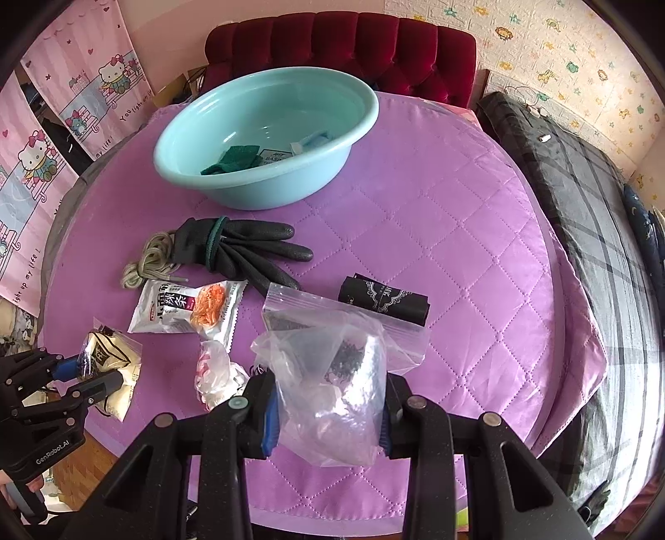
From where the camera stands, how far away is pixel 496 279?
9.10 inches

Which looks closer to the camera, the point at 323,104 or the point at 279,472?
the point at 279,472

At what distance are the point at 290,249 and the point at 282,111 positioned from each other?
25.6cm

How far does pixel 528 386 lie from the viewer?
186 mm

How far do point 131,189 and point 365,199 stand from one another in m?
0.398

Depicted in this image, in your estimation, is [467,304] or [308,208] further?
[308,208]

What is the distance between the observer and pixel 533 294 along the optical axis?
0.724 ft

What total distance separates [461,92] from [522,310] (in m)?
1.126

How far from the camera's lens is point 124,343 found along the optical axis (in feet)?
0.509

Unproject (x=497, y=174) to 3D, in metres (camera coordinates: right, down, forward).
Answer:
(0.248, -0.167, 0.288)

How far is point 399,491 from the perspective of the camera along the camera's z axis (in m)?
0.170

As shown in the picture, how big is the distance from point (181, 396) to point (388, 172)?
35.7cm

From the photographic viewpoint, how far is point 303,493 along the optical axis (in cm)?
17.6

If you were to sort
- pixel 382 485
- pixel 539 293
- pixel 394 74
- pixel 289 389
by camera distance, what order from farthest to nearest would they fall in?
1. pixel 394 74
2. pixel 539 293
3. pixel 382 485
4. pixel 289 389

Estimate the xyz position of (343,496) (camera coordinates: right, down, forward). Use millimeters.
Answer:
(14, 187, 173)

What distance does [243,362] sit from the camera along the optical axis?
22.5 cm

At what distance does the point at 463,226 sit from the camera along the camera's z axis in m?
0.259

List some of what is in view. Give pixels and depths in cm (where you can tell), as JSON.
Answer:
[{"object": "green cloth", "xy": [233, 160], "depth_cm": 31.2}, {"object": "teal basin", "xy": [266, 137], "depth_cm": 33.6}, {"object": "black roll", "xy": [385, 299], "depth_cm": 20.9}, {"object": "red tufted headboard", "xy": [341, 46]}, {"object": "clear zip bag", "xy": [337, 374]}]
